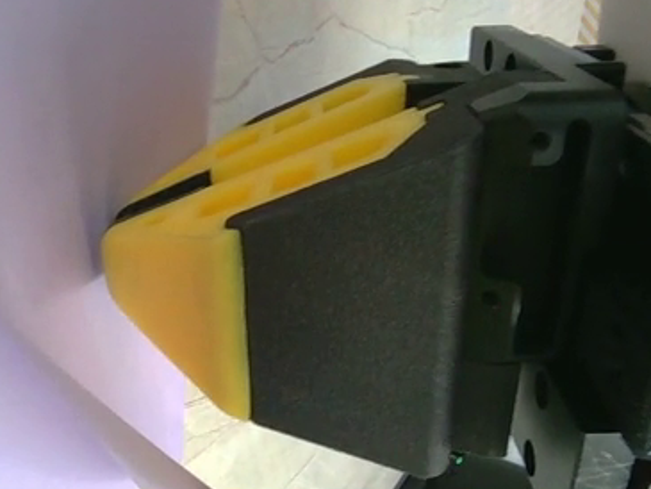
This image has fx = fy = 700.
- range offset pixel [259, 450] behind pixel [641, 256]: 11.4 centimetres
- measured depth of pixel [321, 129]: 13.2 centimetres
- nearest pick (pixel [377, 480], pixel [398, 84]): pixel [398, 84]
